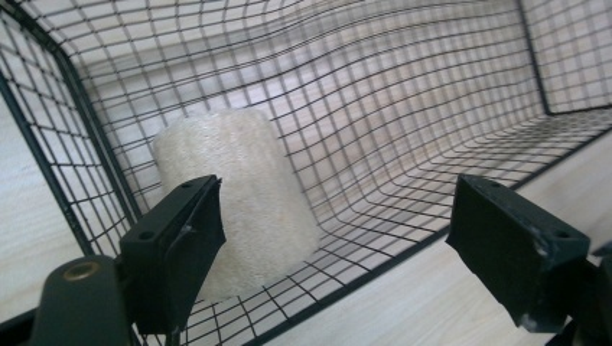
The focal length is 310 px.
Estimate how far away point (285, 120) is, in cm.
20.7
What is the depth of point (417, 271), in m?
0.242
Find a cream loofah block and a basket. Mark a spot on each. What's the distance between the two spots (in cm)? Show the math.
Cream loofah block: at (220, 143), depth ≈ 13.2 cm
Basket: at (417, 91), depth ≈ 24.7 cm
Difference across the image ≈ 13.6 cm
Depth difference = 24.7 − 13.2 = 11.5 cm
Distance = √(difference across the image² + depth difference²) = √(13.6² + 11.5²) = 17.8 cm
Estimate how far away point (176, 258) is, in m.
0.067
